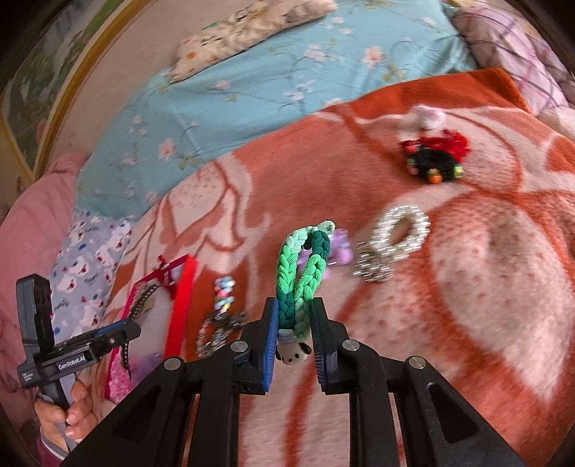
<question>Work out whether the point at (x=286, y=308) or the point at (x=288, y=192) is the more distant one. Reply in plain English.</question>
<answer>Probably the point at (x=288, y=192).</answer>
<question>What is the Euclidean distance between the point at (x=357, y=101) and the point at (x=412, y=316)? Reply in plain English.</question>
<answer>I get 17.4 in.</answer>
<question>Less than 4 in from the camera: is that where the point at (x=413, y=207) is?</question>
<answer>No</answer>
